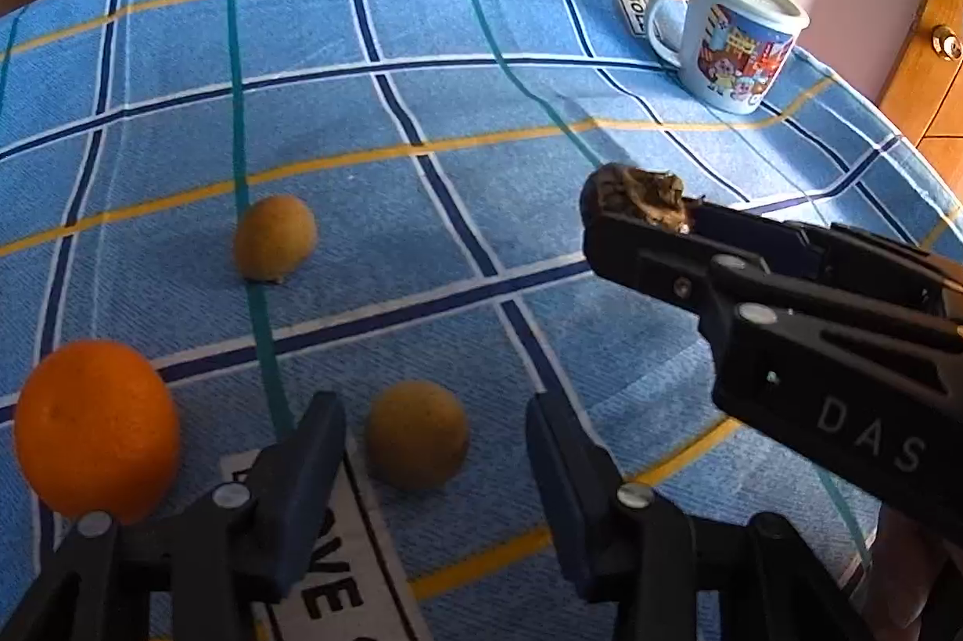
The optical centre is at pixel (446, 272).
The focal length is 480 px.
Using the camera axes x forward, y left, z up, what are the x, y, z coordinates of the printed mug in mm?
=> (237, -205, 171)
